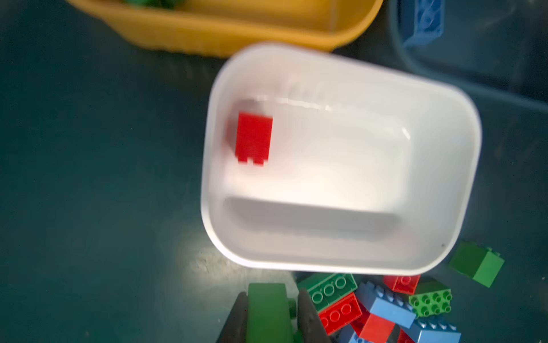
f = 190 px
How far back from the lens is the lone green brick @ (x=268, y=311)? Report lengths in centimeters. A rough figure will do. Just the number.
8
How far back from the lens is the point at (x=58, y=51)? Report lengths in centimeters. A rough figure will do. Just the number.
18
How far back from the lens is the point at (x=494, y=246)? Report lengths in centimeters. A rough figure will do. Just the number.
28
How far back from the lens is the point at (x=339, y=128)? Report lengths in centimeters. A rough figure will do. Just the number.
22
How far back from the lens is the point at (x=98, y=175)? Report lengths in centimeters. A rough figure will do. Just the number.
19
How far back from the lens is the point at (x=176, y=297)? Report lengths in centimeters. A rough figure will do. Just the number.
22
